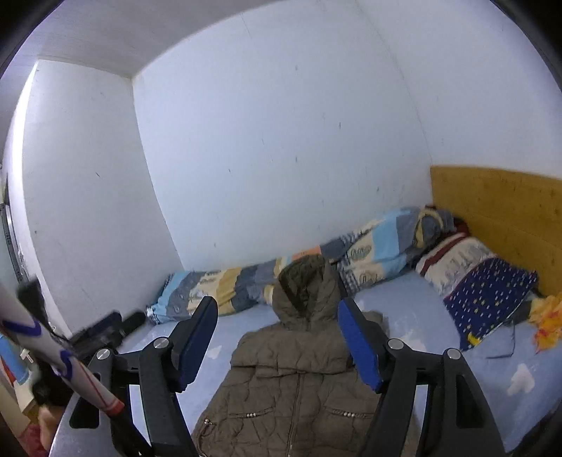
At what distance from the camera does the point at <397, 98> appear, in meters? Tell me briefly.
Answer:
The distance from the camera to the point at <397, 98> is 0.969 m.
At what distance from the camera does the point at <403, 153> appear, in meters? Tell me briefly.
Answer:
The distance from the camera to the point at <403, 153> is 1.089 m.
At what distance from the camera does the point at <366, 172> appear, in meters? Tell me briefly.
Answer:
The distance from the camera to the point at <366, 172> is 1.176 m.
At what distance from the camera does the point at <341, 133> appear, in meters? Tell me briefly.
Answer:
The distance from the camera to the point at <341, 133> is 1.124 m.
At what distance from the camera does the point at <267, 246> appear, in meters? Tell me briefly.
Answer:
The distance from the camera to the point at <267, 246> is 1.430 m.
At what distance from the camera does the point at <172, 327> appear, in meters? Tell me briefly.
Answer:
The distance from the camera to the point at <172, 327> is 1.002 m.
